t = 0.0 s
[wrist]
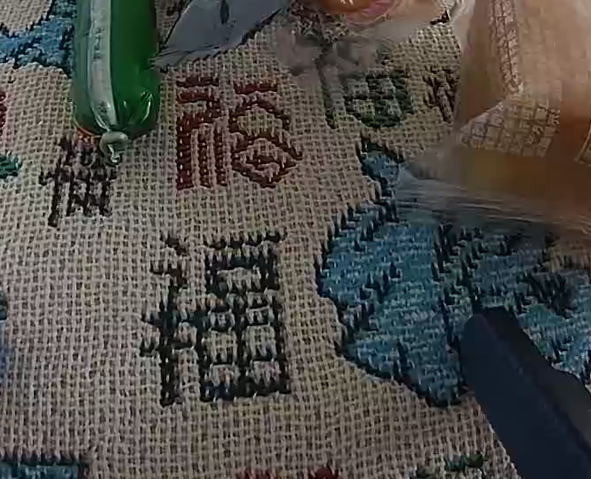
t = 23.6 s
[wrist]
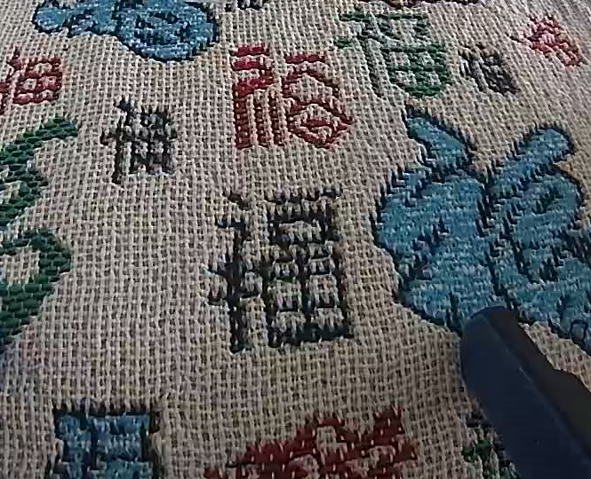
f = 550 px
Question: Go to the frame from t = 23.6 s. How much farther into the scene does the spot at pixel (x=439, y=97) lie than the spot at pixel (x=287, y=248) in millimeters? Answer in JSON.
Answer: {"answer_mm": 27}

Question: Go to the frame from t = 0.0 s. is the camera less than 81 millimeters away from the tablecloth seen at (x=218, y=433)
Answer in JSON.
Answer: {"answer": false}

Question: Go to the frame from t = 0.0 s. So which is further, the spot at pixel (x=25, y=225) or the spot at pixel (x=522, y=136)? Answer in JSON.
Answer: {"answer": "spot at pixel (x=25, y=225)"}

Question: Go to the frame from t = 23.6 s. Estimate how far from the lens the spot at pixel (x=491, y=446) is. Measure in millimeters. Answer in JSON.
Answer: {"answer_mm": 108}

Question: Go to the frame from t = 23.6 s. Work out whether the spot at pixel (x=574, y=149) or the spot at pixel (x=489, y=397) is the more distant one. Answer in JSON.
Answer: {"answer": "spot at pixel (x=574, y=149)"}

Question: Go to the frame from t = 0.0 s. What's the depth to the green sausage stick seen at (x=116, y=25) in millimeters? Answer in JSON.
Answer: {"answer_mm": 125}

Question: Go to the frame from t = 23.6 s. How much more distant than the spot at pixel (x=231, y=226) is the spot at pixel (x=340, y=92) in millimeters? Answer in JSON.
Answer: {"answer_mm": 23}

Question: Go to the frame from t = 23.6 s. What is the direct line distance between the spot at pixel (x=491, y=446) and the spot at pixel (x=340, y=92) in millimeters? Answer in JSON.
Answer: {"answer_mm": 100}

